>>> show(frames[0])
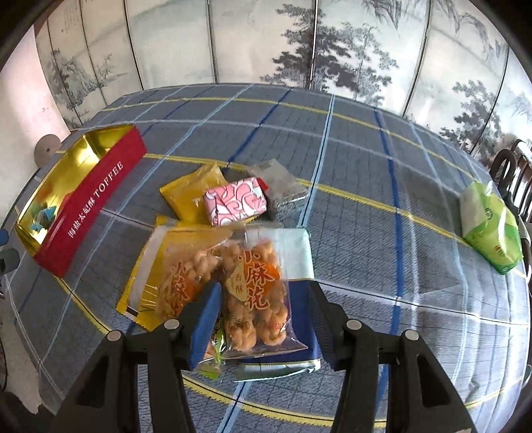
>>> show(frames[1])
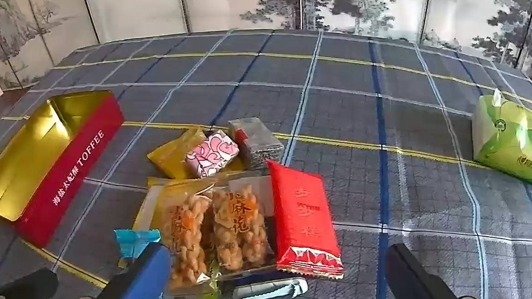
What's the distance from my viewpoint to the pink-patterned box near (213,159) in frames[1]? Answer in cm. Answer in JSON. {"estimate_cm": 25.9}
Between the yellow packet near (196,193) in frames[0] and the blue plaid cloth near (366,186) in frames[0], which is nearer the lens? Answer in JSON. {"estimate": "yellow packet"}
